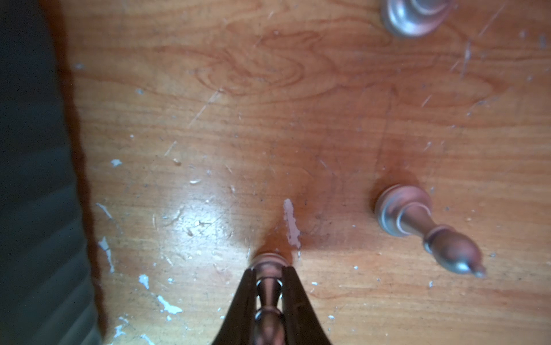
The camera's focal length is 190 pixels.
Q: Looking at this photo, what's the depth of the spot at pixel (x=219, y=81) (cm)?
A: 8.3 centimetres.
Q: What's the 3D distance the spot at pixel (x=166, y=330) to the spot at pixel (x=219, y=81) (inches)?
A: 5.7 inches.
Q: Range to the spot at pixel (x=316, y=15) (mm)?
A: 77 millimetres.
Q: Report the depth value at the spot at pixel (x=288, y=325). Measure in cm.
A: 7.2 centimetres.
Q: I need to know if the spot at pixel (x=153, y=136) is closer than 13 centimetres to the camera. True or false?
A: True.
